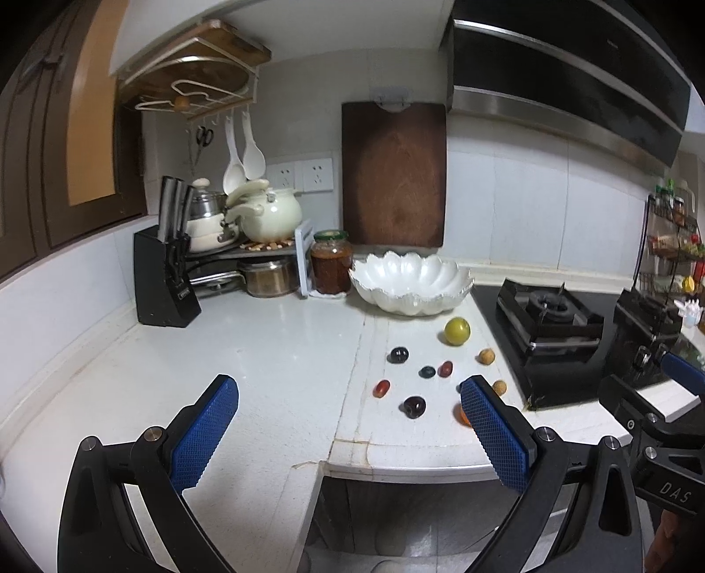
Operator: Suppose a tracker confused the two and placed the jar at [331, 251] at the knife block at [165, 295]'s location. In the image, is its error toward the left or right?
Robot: Left.
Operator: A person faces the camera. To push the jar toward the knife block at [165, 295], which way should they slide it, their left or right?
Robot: Right.
